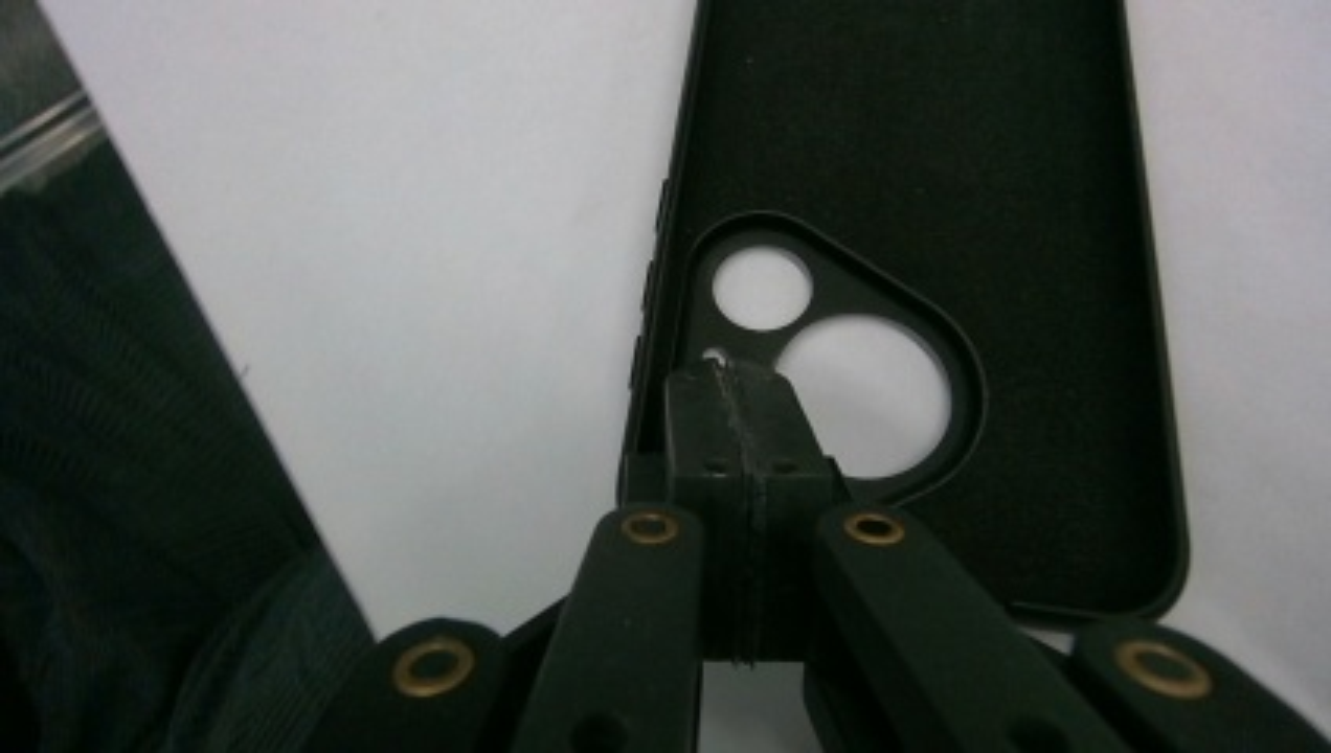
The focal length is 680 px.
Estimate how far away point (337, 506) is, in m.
0.12
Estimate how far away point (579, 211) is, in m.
0.13
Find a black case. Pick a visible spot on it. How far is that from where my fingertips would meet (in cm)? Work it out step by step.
Where the fingertips would meet: pixel (717, 415), depth ≈ 11.2 cm
Black case: pixel (908, 133), depth ≈ 13.1 cm
Ahead = object depth − fingertip depth = 13.1 − 11.2 = 1.9 cm
Right of the fingertips ≈ 3.9 cm
Down from the fingertips ≈ -5.3 cm
Total distance = √(ahead² + right² + down²) = √(1.9² + 3.9² + (-5.3)²) = 6.8 cm
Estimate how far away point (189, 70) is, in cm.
15.8
